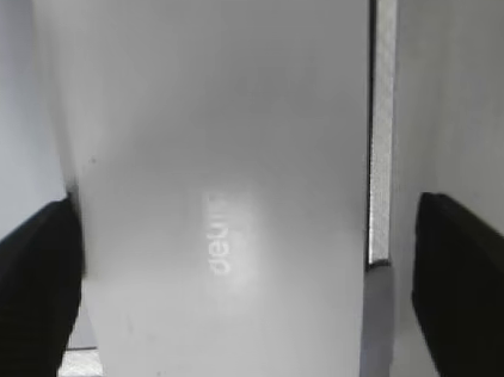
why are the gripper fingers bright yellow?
they aren't, they're black
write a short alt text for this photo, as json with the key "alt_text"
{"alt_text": "close-up of a smooth pale grey object with a white logo, between two dark gripper fingers"}
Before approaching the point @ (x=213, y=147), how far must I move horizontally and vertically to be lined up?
Getting the TCP in line with the point @ (x=213, y=147) takes 0.2 inches to the left and 0.8 inches up.
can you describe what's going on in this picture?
a smooth, pale grey object with a small white logo on it fills the middle of a close-up view. dark, blurry gripper fingers poke in from the left and right sides. the surroundings are mostly plain grey surfaces.
